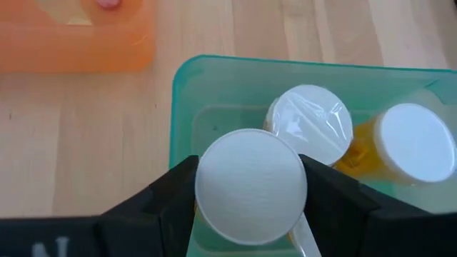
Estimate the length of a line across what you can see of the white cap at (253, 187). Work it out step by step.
Physical size: about 4.4 cm
Endpoints: (195, 187), (306, 187)
Apparent size = 306 - 195 = 111 px
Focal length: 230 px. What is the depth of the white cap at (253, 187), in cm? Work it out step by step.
Depth = focal length * physical size / apparent size = 230 * 4.4 / 111 = 9.1 cm
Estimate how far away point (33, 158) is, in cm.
16.4
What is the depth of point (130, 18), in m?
0.20
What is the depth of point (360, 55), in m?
0.22
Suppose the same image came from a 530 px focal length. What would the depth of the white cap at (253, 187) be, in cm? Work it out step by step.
Depth = focal length * physical size / apparent size = 530 * 4.4 / 111 = 21.0 cm
